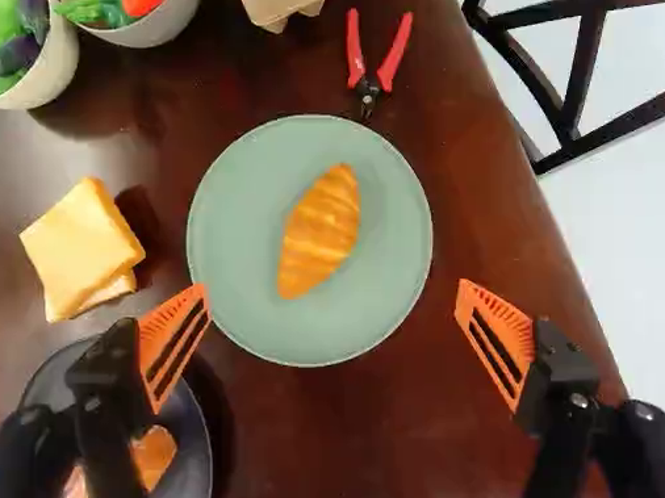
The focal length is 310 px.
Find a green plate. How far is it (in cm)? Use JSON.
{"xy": [247, 192], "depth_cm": 34.4}
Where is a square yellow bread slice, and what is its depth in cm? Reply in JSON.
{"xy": [80, 245], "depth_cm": 33.6}
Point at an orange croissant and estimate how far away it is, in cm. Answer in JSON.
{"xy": [321, 229], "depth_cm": 28.6}
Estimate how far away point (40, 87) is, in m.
0.361
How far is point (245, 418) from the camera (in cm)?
32.7
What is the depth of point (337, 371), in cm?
31.7
